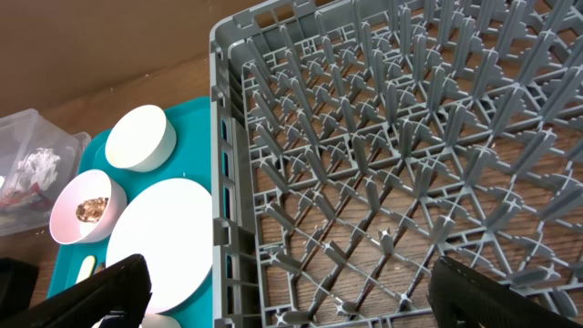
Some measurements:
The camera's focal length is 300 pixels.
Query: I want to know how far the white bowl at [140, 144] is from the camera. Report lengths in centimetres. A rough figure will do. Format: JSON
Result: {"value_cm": 52}
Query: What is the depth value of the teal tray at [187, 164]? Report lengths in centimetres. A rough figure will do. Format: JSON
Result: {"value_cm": 49}
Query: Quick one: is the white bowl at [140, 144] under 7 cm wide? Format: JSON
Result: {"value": false}
